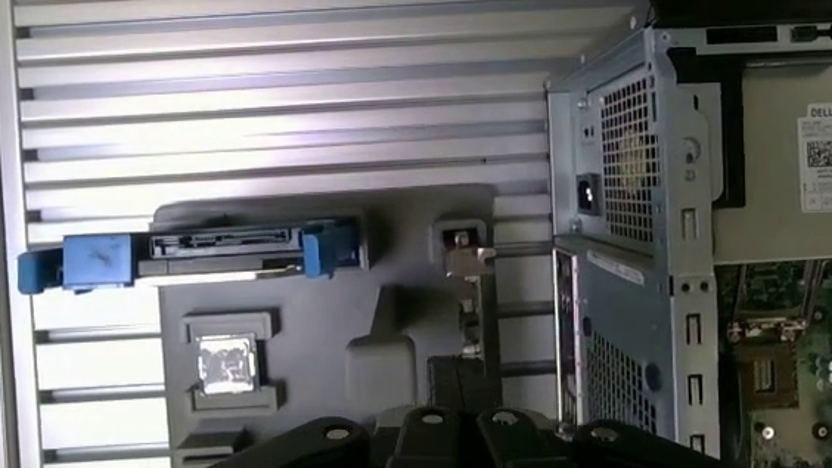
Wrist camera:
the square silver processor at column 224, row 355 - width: 3.6 centimeters.
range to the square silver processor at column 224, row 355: 36.0 centimeters.
